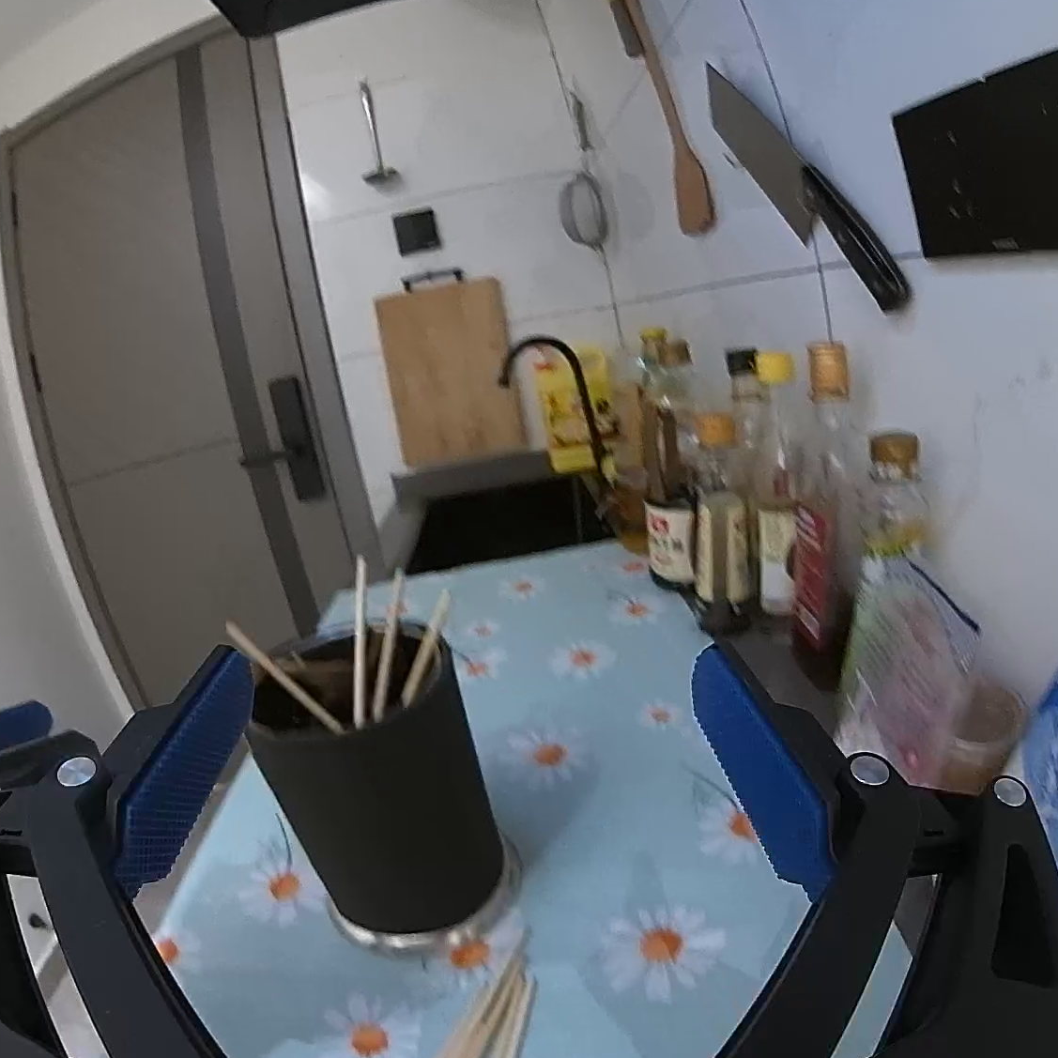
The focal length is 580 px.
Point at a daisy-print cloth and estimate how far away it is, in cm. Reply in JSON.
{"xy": [656, 915], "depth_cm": 23.6}
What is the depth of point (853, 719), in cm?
26.2
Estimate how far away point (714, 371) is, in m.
0.661
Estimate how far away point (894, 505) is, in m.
0.277
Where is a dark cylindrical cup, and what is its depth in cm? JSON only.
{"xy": [385, 805], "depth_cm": 21.9}
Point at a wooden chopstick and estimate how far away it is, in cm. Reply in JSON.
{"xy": [286, 682], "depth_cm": 27.7}
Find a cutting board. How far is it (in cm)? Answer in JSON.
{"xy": [443, 334], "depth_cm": 115.5}
